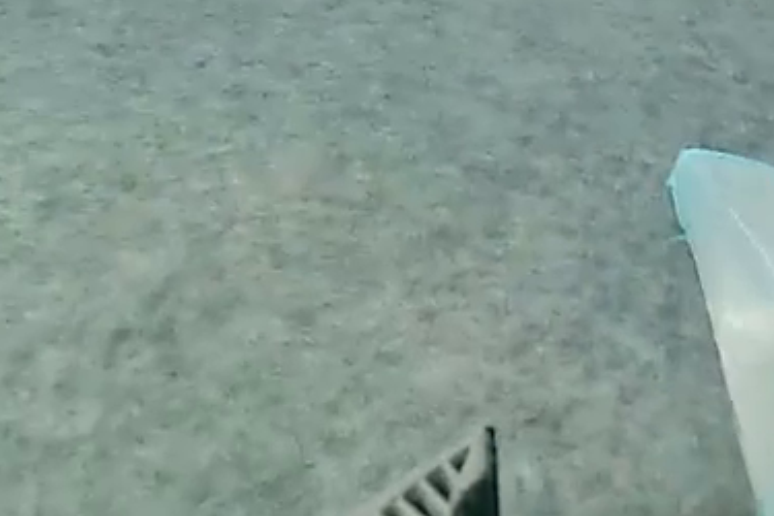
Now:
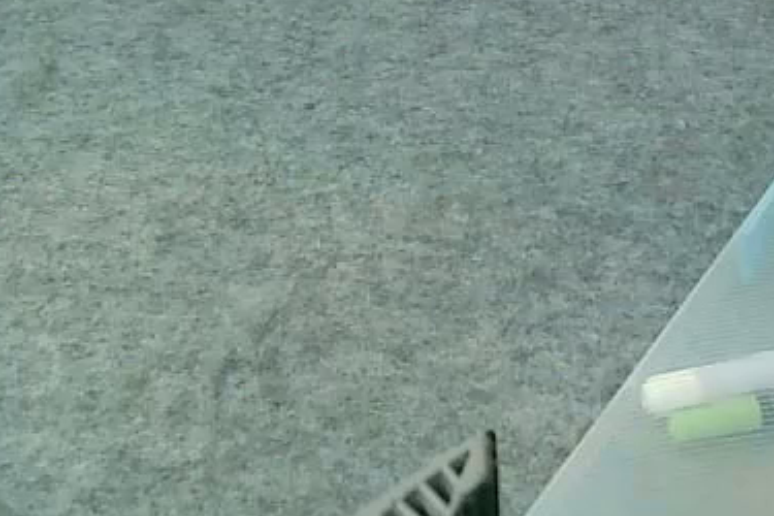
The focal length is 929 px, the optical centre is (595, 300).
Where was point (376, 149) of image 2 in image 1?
[272, 107]
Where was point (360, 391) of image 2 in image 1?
[259, 357]
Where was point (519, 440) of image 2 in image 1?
[426, 402]
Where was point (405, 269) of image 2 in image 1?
[305, 230]
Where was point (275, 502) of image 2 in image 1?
[173, 475]
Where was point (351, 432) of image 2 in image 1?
[252, 399]
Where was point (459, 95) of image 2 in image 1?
[358, 50]
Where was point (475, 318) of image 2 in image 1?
[380, 279]
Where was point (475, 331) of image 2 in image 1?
[380, 292]
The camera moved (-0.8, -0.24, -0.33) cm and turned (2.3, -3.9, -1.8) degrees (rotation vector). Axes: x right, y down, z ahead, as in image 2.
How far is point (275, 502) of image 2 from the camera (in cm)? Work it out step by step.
In image 1: (173, 475)
Lens distortion: small
Without the rotation = (173, 475) rotated by (-2.3, 3.9, 1.8) degrees = (238, 496)
Parallax in x = 238 - 275 = -37 px
Pixels from centre = 238 - 595 = -357 px
Depth = (focal length × move right - pixels from centre × move ahead) / parallax = (929 × (-0.8) - (-357) × (-0.33)) / (-37) = (-743.2 - 117.81) / (-37) = -861.01 / (-37) = 23.3 cm
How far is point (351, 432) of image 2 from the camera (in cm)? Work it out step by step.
In image 1: (252, 399)
Lens distortion: small
Without the rotation = (252, 399) rotated by (-2.3, 3.9, 1.8) degrees = (317, 425)
Parallax in x = 317 - 351 = -34 px
Pixels from centre = 317 - 595 = -278 px
Depth = (focal length × move right - pixels from centre × move ahead) / parallax = (929 × (-0.8) - (-278) × (-0.33)) / (-34) = (-743.2 - 91.74) / (-34) = -834.94 / (-34) = 24.6 cm
